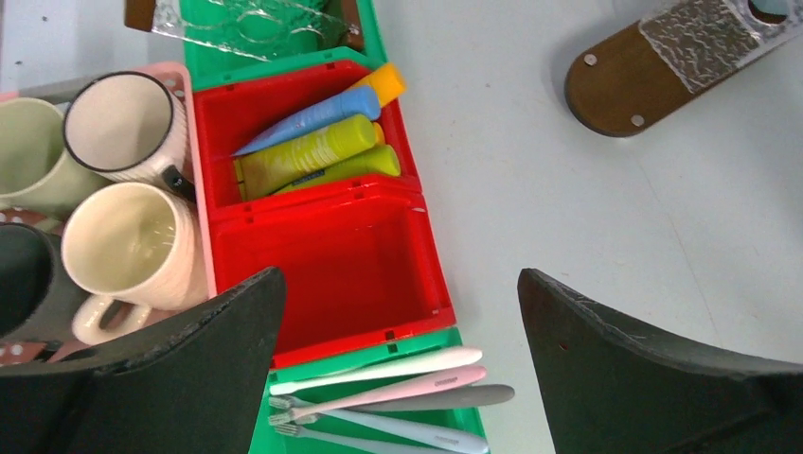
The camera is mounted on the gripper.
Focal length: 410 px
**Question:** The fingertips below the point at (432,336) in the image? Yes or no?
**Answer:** No.

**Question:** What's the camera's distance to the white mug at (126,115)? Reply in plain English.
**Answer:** I'd say 0.35 meters.

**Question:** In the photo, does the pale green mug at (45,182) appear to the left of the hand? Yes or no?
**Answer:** Yes.

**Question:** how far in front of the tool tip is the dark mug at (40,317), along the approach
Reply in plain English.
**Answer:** The dark mug at (40,317): 0.06 meters.

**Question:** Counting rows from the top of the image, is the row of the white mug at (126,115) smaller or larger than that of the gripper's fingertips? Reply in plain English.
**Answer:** The row number is smaller for the white mug at (126,115).

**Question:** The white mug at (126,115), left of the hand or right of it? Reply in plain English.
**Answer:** That's left.

